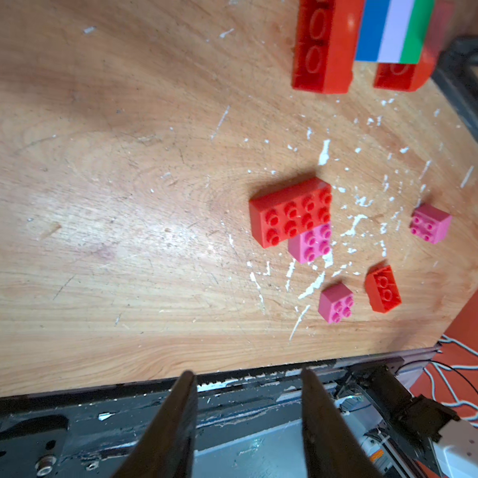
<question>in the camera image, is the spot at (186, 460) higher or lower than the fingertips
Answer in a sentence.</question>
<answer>The spot at (186, 460) is lower in the camera image.</answer>
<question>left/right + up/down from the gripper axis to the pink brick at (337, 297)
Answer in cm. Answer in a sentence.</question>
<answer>The in-plane displacement from the gripper axis to the pink brick at (337, 297) amounts to 10.1 cm to the right and 10.4 cm down.</answer>
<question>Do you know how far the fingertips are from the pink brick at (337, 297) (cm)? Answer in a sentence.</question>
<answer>The pink brick at (337, 297) lies roughly 22.2 cm from the fingertips.</answer>
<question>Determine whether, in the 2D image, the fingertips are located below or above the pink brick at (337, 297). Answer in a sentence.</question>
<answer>The fingertips appear below the pink brick at (337, 297) in the 2D image.</answer>
